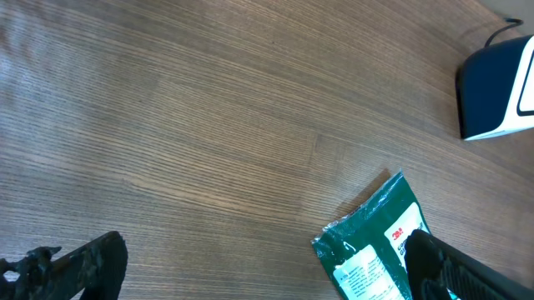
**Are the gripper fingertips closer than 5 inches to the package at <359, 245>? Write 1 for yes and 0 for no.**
0

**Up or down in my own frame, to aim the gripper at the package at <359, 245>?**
down

